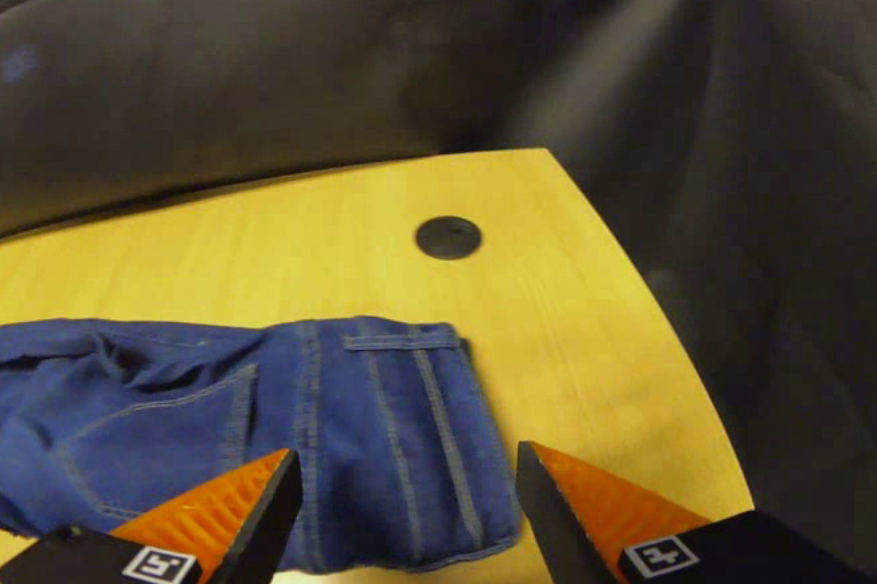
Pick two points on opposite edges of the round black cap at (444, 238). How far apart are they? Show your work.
True size: about 5.3 cm
Endpoints: (415, 238), (482, 238)
Apparent size = 482 - 415 = 67 px
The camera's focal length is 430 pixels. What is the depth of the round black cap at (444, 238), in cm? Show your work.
Depth = focal length * true size / apparent size = 430 * 5.3 / 67 = 34.0 cm
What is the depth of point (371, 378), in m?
0.220
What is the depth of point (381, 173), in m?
0.421
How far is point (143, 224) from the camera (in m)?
0.396
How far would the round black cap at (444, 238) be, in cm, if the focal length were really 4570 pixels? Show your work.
Depth = focal length * true size / apparent size = 4570 * 5.3 / 67 = 361.5 cm
